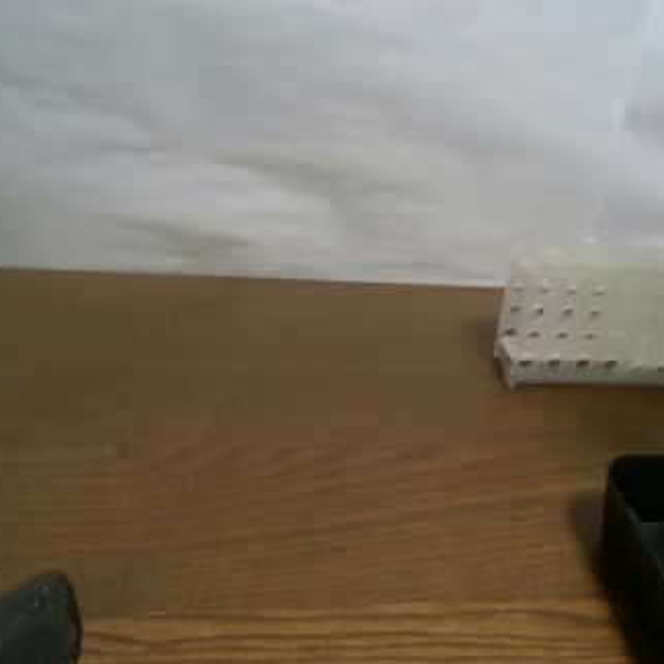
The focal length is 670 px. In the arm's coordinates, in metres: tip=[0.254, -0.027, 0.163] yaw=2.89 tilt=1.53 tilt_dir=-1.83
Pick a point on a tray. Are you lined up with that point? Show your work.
Tray: at (656, 574)
Going straight down, the gripper lands: below the image
Gap right in the image ≈ 0.121 m
Gap up in the image ≈ 0.159 m
Image right, in the arm's axes = (cos(yaw), sin(yaw)) = (cos(2.89), sin(2.89)) = (-0.969, 0.249)
Image up, in the arm's axes = (-sin(yaw), cos(yaw)) = (-0.249, -0.969)
Move = gap right * image right + gap up * image up = 0.121 * (-0.969, 0.249) + 0.159 * (-0.249, -0.969) = (-0.157, -0.124) m
New position = tip + move = (0.254, -0.027) + (-0.157, -0.124) = (0.097, -0.151) m
Length of the move = sqrt((-0.157)^2 + (-0.124)^2) = 0.200 m
Lined up (within 0.02 m)? 0.200 >= 0.02, so no
